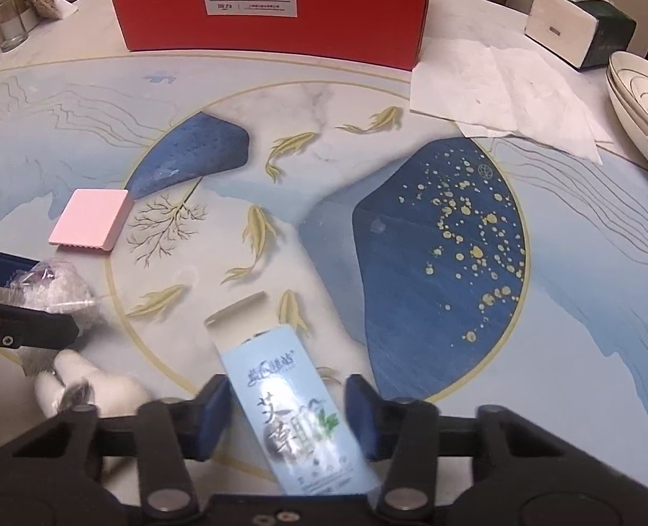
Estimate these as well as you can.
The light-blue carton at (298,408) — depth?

roughly 12.6 cm

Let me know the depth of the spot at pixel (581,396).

roughly 16.7 cm

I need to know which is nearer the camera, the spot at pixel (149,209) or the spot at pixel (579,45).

the spot at pixel (149,209)

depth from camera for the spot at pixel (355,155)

roughly 24.8 cm

